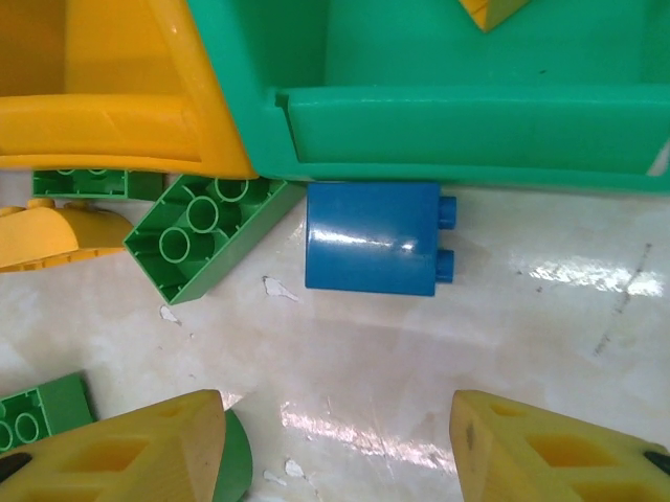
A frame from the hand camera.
Input: Which side of the photo is the upturned green brick at (x=204, y=236) on, left or right?
Output: Left.
Input: Would taping a card over the left half of the image leave the orange-yellow bin at (x=105, y=115) mostly uncovered?
Output: No.
Input: If the gripper must move toward the upturned green brick at (x=204, y=236), should it shift left or right in the camera image?
Output: Left.
